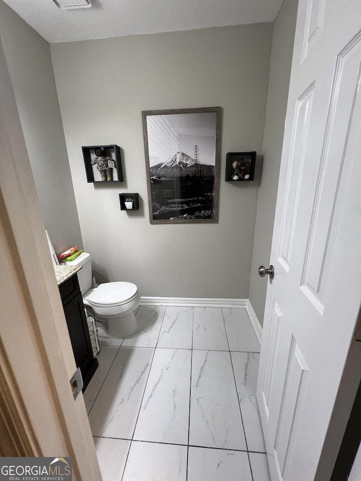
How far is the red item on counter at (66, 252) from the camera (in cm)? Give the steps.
Opposite edges: (58, 259), (77, 247)
Real span: about 20.8 cm
Span in pixels = sqrt((77 - 58)^2 + (259 - 247)^2) = 22 px
Focal length: about 200 px
Distance from the camera = focal length * real span / span in pixels = 200 * 20.8 / 22 = 189.1 cm
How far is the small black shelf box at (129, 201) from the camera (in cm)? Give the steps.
Opposite edges: (119, 202), (139, 202)
Real span: about 19.1 cm
Span in pixels = 139 - 119 = 20 px
Distance from the camera = focal length * real span / span in pixels = 200 * 19.1 / 20 = 191.0 cm
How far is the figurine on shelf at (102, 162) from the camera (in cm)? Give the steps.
Opposite edges: (94, 149), (113, 179)
Real span: about 33.0 cm
Span in pixels = sqrt((113 - 94)^2 + (179 - 149)^2) = 36 px
Distance from the camera = focal length * real span / span in pixels = 200 * 33.0 / 36 = 183.3 cm
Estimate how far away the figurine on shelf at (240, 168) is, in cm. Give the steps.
Opposite edges: (241, 157), (241, 180)
Real span: about 20.6 cm
Span in pixels = 180 - 157 = 23 px
Distance from the camera = focal length * real span / span in pixels = 200 * 20.6 / 23 = 179.1 cm
